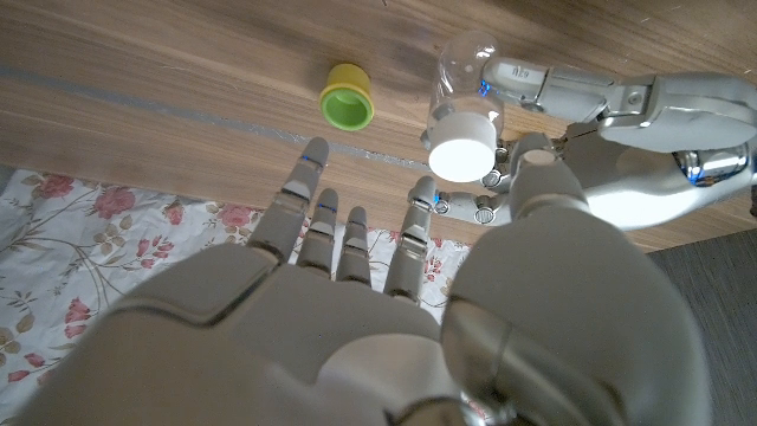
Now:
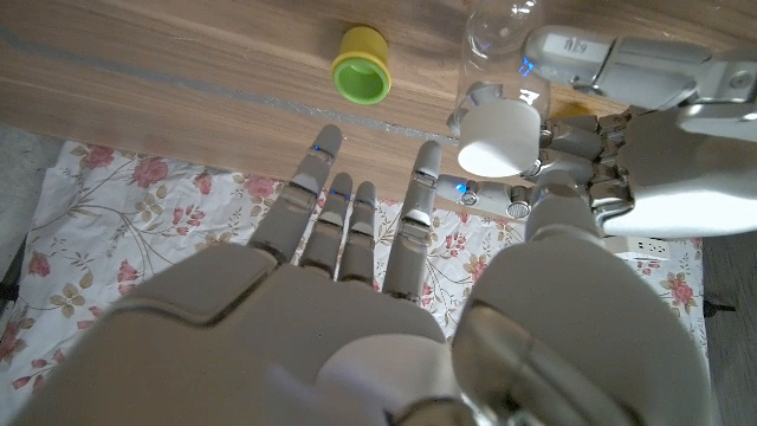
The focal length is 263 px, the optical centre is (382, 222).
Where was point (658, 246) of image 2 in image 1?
hidden
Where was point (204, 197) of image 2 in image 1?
[173, 227]
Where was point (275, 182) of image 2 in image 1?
[251, 212]
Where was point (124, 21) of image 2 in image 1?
[114, 50]
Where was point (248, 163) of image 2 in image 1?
[225, 192]
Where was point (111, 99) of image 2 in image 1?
[83, 125]
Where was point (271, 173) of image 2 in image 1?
[248, 202]
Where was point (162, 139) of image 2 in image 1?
[133, 166]
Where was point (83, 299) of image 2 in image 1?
[18, 346]
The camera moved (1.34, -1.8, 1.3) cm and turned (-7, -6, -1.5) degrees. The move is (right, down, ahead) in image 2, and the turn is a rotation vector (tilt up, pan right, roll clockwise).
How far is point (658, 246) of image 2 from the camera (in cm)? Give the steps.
In image 1: hidden, so can't triangulate
Depth ~ 67.1 cm
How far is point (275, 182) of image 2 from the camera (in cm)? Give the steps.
In image 1: (251, 212)
Lens distortion: small
With the camera's turn undone = (251, 212) rotated by (7, 6, 1.5) degrees = (283, 178)
Disparity in x = 283 - 275 = 8 px, too small to triangulate
Depth ~ 57.4 cm
